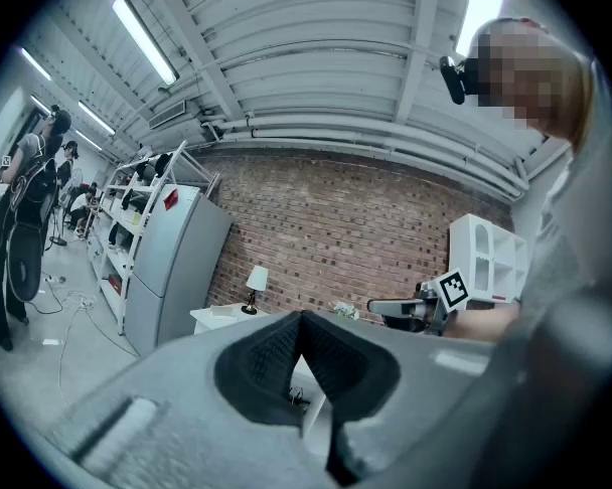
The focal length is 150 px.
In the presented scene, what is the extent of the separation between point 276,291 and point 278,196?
3.103 feet

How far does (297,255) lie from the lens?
4.446 ft

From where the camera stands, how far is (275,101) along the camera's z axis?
4.550ft

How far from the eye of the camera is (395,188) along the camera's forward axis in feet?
4.505

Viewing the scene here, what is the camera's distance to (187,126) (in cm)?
148.1

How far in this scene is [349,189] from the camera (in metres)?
1.433

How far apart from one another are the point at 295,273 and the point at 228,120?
2.092 metres

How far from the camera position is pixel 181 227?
2.925ft

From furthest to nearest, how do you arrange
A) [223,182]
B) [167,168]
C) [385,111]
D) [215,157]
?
[215,157] > [223,182] > [385,111] > [167,168]

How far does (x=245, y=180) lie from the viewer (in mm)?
1654

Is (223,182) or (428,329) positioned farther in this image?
(223,182)

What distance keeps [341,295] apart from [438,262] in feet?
3.173

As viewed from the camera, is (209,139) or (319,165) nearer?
(319,165)

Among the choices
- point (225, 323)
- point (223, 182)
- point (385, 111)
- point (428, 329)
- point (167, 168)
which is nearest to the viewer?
point (428, 329)

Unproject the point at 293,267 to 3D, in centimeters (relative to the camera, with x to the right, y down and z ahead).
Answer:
(-11.1, 20.2, 133.6)

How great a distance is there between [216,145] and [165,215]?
1724mm

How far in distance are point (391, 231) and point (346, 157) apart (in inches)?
37.72

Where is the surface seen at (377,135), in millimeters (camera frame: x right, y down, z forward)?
(817, -1223, 1388)

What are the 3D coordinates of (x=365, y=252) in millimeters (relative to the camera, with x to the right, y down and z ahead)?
(522, 68, 1276)

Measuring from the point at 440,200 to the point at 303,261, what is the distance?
5.167 feet

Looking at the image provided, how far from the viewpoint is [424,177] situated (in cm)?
135.9

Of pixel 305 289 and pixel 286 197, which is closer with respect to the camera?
pixel 305 289

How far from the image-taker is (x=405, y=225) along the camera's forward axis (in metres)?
1.275
